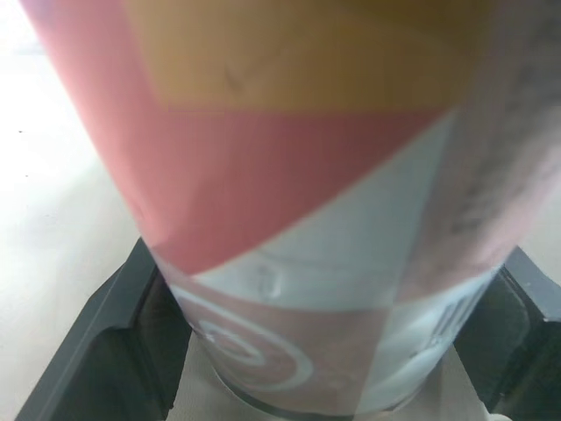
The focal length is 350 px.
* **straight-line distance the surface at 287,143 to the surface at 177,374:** 54 millimetres.
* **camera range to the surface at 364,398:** 62 millimetres.
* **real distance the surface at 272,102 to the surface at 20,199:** 119 millimetres.
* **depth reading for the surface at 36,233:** 105 millimetres.
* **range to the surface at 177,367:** 67 millimetres.
